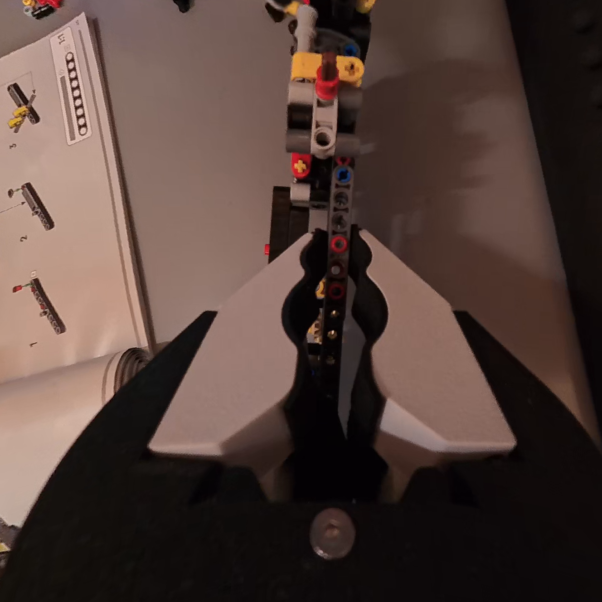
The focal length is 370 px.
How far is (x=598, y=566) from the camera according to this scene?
4.8 cm

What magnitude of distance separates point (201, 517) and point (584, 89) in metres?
0.230

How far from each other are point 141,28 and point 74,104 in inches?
2.93

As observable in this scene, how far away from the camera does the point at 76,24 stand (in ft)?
0.918

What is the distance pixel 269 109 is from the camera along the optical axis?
0.232 meters

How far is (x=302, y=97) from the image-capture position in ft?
0.375

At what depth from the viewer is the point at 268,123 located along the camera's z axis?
0.759ft

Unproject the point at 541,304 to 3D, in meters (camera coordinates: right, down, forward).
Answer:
(0.125, 0.001, 0.175)

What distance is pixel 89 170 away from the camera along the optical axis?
26.5 centimetres

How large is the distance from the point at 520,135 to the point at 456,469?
0.197 metres

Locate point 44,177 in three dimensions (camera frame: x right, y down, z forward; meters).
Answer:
(-0.179, -0.090, 0.276)

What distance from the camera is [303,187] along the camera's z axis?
14.5 centimetres

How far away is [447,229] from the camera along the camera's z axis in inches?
7.57

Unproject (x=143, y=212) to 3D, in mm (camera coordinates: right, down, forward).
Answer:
(-102, -60, 252)

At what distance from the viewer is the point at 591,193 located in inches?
6.16
